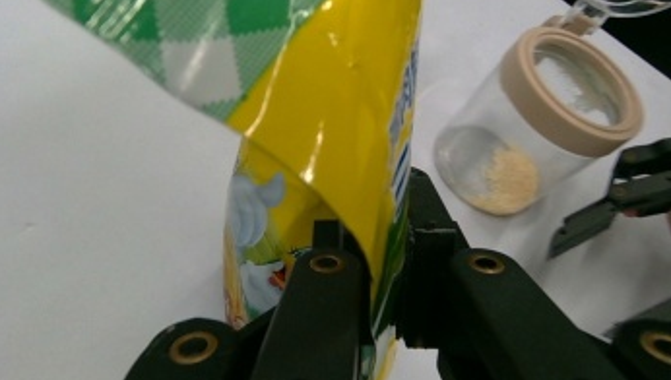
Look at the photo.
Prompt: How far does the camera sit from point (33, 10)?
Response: 25.0 cm.

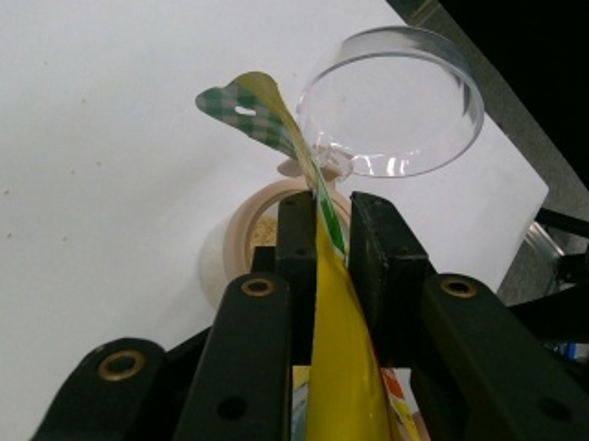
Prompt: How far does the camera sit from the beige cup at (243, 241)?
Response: 19.5 cm.

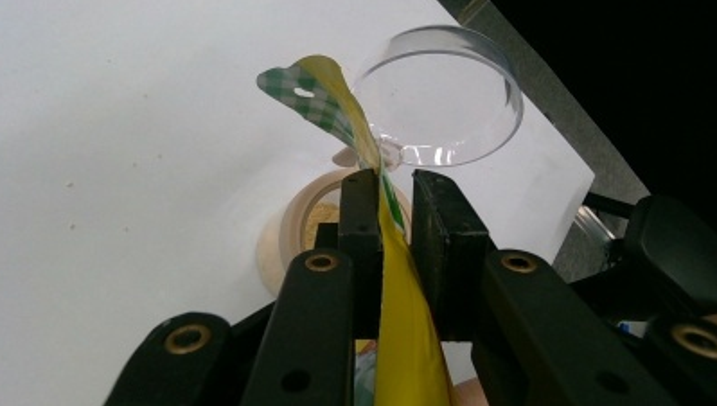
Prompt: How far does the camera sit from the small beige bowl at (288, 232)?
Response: 19.9 cm.

